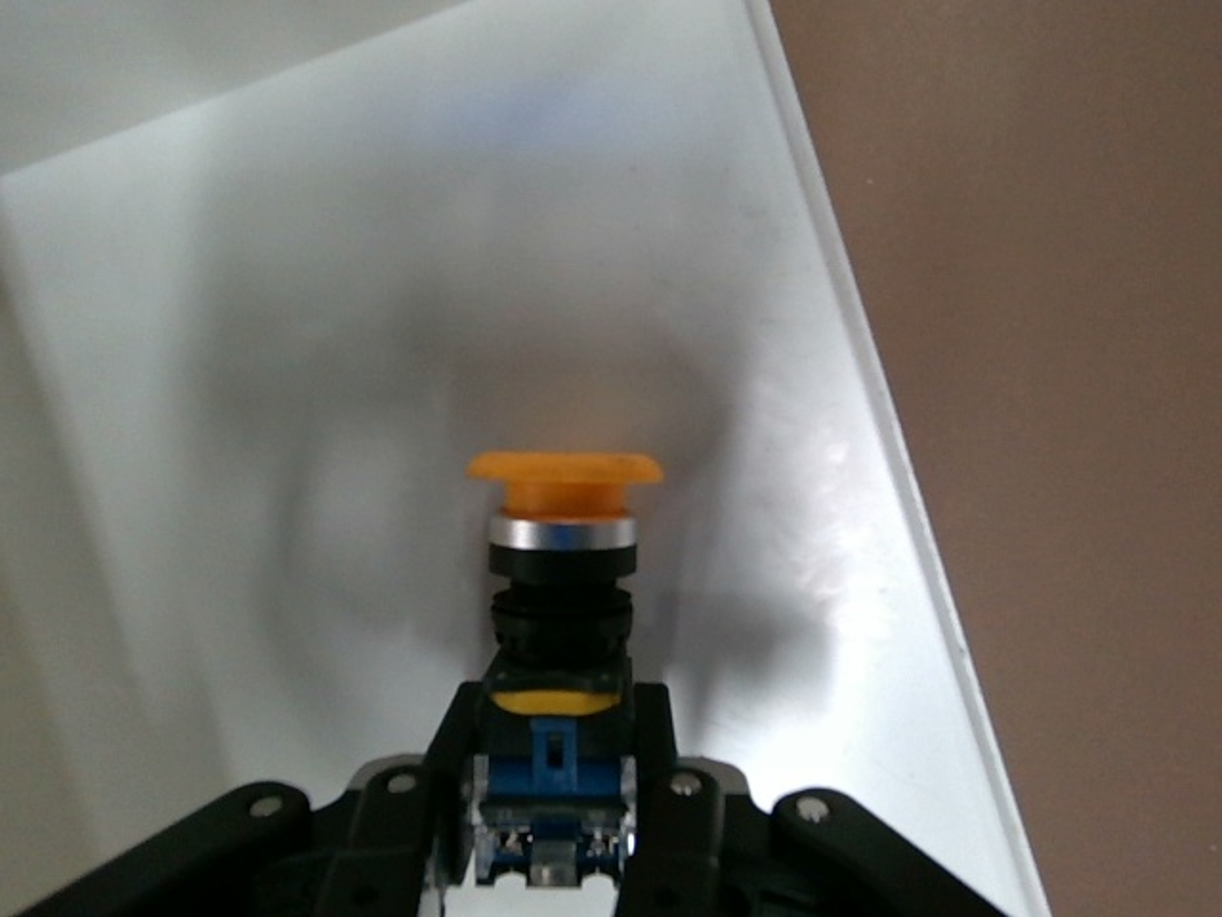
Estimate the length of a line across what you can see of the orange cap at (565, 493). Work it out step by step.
True span ~ 1.2 cm
Edge pixels: (565, 453), (565, 518)
Span in pixels = 518 - 453 = 65 px
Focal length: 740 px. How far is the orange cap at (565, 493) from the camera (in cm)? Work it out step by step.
Distance = focal length * true span / span in pixels = 740 * 1.2 / 65 = 13.7 cm
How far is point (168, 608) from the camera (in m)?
0.179
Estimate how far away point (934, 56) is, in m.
0.159
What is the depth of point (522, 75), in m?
0.165
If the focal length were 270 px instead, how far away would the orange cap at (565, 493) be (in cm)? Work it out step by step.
Distance = focal length * true span / span in pixels = 270 * 1.2 / 65 = 5.0 cm
